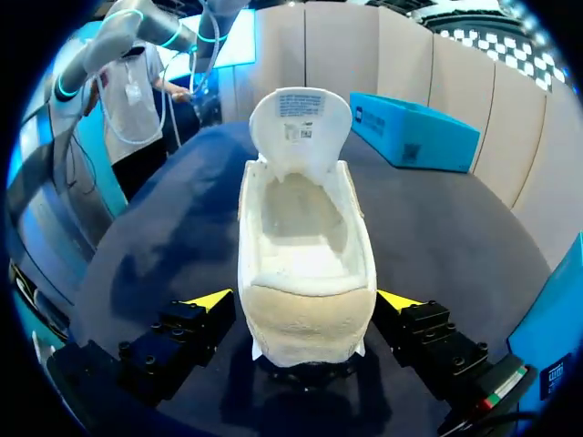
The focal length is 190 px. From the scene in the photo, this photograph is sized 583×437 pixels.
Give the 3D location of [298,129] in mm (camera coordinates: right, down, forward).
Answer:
(-4, -69, 129)

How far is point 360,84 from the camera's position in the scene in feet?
4.481

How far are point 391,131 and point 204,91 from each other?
6.910ft

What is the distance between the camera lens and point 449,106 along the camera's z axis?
4.479 ft

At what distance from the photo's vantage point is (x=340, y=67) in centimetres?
129.4

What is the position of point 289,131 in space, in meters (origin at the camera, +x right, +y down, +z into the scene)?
(-0.011, -0.068, 0.129)

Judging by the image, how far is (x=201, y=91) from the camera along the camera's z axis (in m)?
1.496

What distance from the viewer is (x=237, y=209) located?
282mm

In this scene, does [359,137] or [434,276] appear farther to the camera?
[359,137]

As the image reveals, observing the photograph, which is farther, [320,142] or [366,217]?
[366,217]

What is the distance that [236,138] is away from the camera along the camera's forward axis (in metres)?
0.568

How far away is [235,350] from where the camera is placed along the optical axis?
13.7 centimetres

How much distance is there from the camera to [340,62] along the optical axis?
1256mm

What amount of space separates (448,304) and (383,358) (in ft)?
0.329

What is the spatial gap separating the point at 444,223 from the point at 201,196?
42.6 centimetres

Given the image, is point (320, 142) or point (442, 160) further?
point (442, 160)

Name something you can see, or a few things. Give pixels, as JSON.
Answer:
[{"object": "shoe", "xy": [305, 256]}]

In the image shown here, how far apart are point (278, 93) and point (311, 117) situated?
0.030 metres
